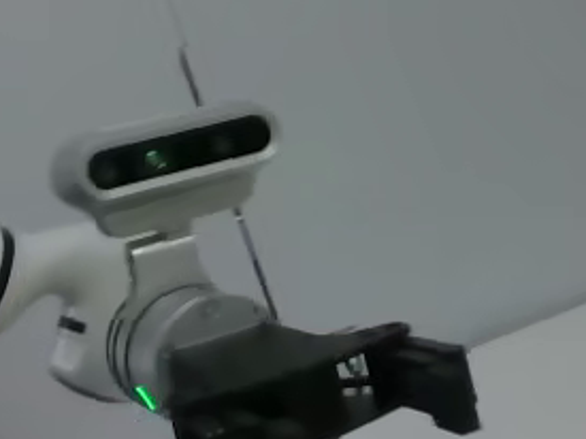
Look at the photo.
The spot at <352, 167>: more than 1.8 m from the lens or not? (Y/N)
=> N
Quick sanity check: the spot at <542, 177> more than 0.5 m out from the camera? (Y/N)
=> Y
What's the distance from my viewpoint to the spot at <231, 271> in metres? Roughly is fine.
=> 0.96
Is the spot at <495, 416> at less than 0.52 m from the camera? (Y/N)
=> N
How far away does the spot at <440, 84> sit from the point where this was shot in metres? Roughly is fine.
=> 0.96
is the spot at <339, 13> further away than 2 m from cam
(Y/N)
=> N
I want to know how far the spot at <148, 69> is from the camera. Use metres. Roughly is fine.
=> 0.91
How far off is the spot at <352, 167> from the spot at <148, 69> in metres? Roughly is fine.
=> 0.17
